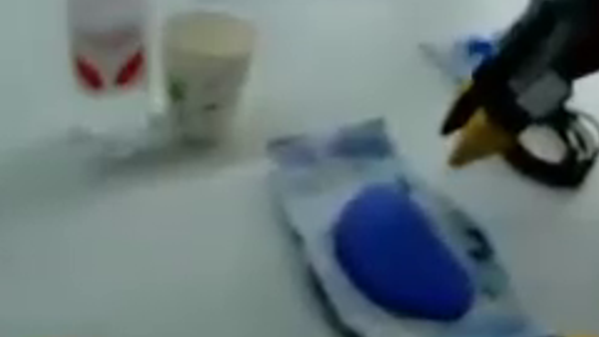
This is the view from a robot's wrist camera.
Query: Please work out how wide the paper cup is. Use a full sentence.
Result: The paper cup has a width of 6 cm.
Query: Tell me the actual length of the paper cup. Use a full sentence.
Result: The true length of the paper cup, not its pixel size, is 10 cm.
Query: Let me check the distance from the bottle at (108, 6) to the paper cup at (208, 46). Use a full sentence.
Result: The distance of the bottle at (108, 6) from the paper cup at (208, 46) is about 8 cm.
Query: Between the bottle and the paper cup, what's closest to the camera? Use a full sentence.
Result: Between the bottle and the paper cup, the lens is nearest to the bottle.
